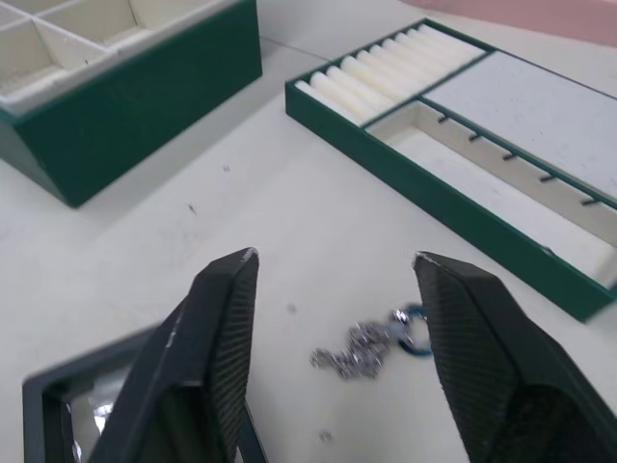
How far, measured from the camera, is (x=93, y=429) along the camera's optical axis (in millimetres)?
137

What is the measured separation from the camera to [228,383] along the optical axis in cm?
6.5

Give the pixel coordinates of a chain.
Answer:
(370, 347)

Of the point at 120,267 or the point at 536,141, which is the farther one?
the point at 536,141

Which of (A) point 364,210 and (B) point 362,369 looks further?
(A) point 364,210

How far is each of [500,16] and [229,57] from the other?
0.914ft

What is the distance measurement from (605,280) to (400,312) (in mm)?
104

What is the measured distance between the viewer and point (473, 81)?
25.5cm

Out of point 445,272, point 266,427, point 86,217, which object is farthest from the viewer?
point 86,217

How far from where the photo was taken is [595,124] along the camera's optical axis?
0.745ft

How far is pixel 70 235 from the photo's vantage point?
19.4cm

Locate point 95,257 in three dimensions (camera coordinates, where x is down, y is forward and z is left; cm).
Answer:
(1.3, 18.6, 10.4)

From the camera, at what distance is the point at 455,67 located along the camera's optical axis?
0.28 m

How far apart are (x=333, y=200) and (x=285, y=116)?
0.280 ft

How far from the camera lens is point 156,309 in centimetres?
16.9

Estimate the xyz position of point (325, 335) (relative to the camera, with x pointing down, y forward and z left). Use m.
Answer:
(0.045, 0.163, -0.008)

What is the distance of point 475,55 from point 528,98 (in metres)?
0.06

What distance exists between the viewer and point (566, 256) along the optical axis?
0.629ft
